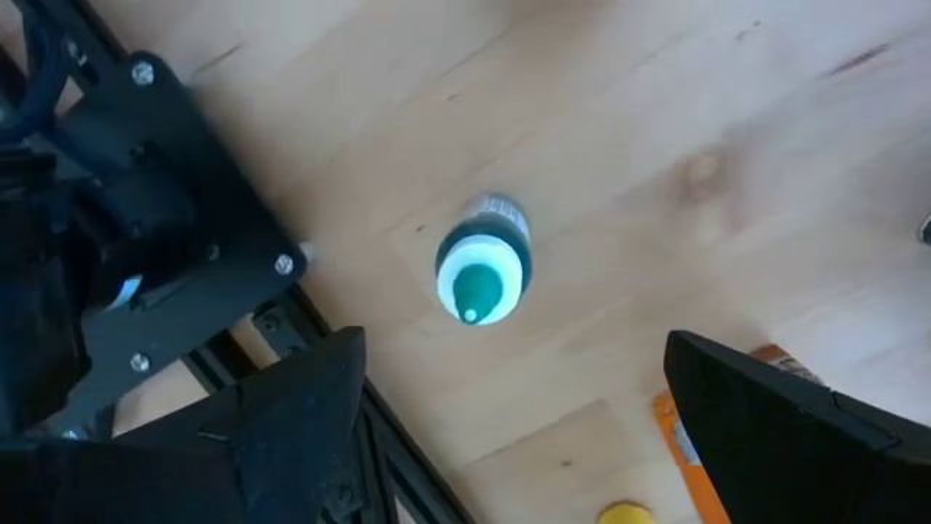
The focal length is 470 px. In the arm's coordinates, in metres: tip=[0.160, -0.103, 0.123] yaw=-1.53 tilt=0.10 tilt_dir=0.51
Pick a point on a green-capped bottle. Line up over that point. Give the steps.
Green-capped bottle: at (483, 253)
Spot straight below the gripper: (508, 298)
Gap right in the image ≈ -0.008 m
Gap up in the image ≈ 0.013 m
Image right, in the arm's axes = (cos(yaw), sin(yaw)) = (cos(-1.53), sin(-1.53)) = (0.041, -0.999)
Image up, in the arm's axes = (-sin(yaw), cos(yaw)) = (0.999, 0.041)
Move = gap right · image right + gap up · image up = -0.008 · (0.041, -0.999) + 0.013 · (0.999, 0.041) = (0.013, 0.009) m
New position = tip + move = (0.160, -0.103) + (0.013, 0.009) = (0.173, -0.094) m
Distance to move = √(0.013² + 0.009²) = 0.016 m
Lined up to begin with (within 0.02 m)? 0.016 < 0.02, so yes
